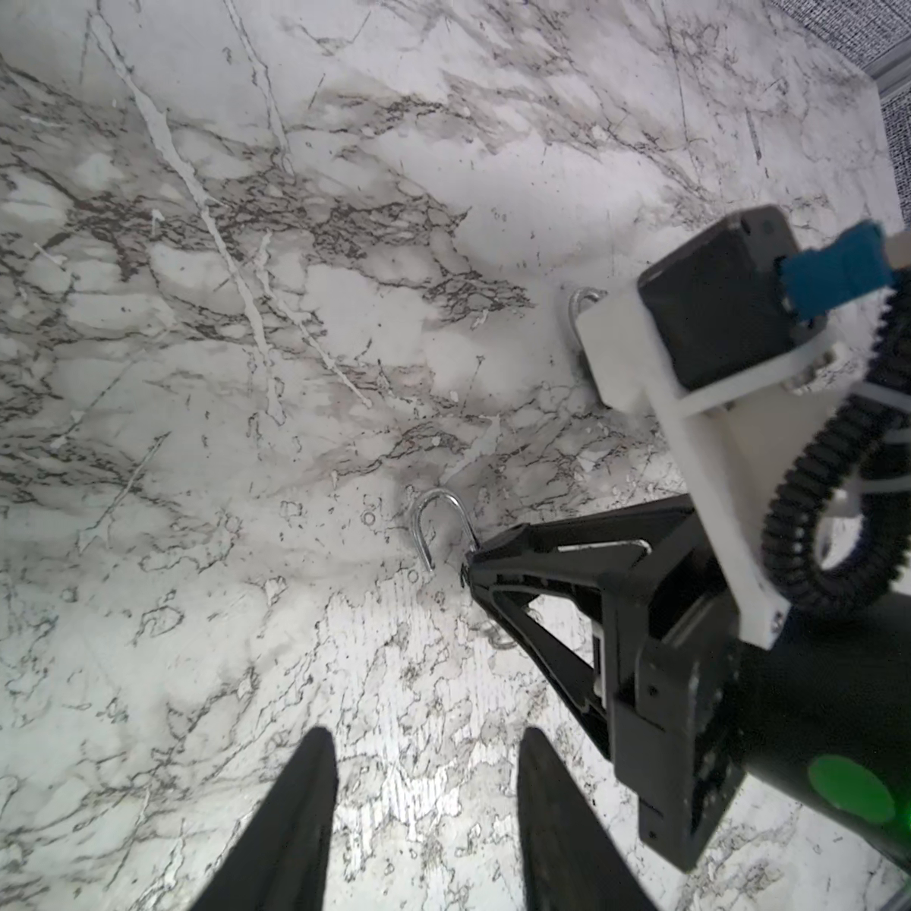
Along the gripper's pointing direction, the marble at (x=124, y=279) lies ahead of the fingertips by 0.132 m.
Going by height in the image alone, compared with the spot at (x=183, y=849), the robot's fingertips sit higher.
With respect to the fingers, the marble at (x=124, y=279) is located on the left.
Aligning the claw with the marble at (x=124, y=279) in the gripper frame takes 0.105 m left and 0.062 m up.
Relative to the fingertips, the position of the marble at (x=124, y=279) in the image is higher.
